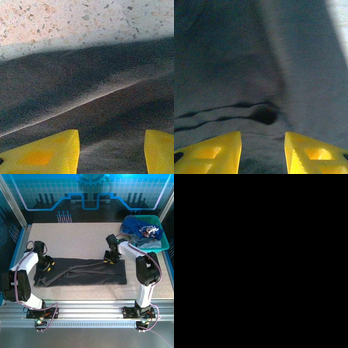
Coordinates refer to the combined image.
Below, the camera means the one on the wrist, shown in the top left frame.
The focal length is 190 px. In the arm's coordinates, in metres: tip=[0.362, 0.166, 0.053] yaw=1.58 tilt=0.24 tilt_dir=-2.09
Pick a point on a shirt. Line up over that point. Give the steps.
Shirt: at (145, 87)
Going straight down, the gripper lands at: (121, 106)
Gap right in the image ≈ 0.015 m
Gap up in the image ≈ 0.014 m
Image right, in the arm's axes = (cos(yaw), sin(yaw)) = (cos(1.58), sin(1.58)) = (-0.009, 1.000)
Image up, in the arm's axes = (-sin(yaw), cos(yaw)) = (-1.000, -0.009)
Move = gap right * image right + gap up * image up = 0.015 * (-0.009, 1.000) + 0.014 * (-1.000, -0.009) = (-0.014, 0.015) m
New position = tip + move = (0.362, 0.166) + (-0.014, 0.015) = (0.348, 0.181) m
Distance to move = sqrt((-0.014)^2 + 0.015^2) = 0.021 m
Already lined up (within 0.02 m)? 0.021 >= 0.02, so no
